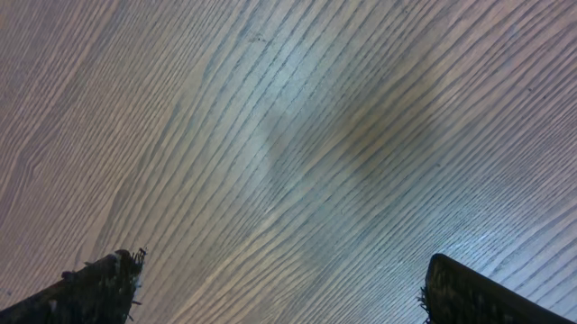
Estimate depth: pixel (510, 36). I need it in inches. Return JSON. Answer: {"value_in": 8.0}
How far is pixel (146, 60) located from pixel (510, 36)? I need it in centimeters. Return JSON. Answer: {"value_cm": 28.1}
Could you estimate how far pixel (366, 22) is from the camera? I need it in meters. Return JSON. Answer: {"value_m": 0.217}
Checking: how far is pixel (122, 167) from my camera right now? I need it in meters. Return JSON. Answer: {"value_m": 0.274}
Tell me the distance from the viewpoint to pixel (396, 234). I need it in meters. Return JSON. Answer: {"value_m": 0.246}
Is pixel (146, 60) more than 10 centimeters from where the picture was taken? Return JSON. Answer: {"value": true}
